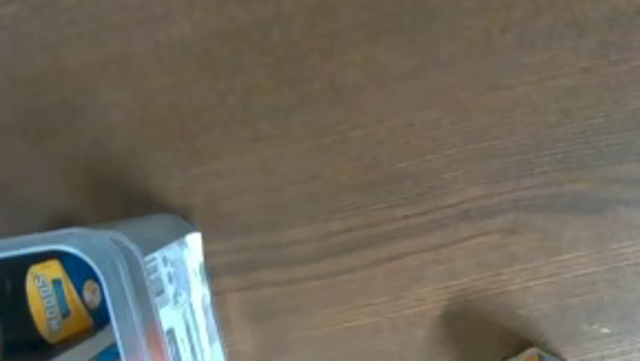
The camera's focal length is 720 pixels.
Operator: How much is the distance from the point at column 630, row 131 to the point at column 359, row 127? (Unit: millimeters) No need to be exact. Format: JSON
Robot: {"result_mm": 132}
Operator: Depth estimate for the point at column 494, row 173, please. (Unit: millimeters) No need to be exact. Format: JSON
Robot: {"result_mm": 346}
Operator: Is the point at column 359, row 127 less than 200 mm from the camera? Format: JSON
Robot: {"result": false}
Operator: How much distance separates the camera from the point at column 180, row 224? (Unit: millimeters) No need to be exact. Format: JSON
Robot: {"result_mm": 382}
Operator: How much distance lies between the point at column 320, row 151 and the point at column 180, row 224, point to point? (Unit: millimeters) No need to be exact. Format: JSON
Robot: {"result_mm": 80}
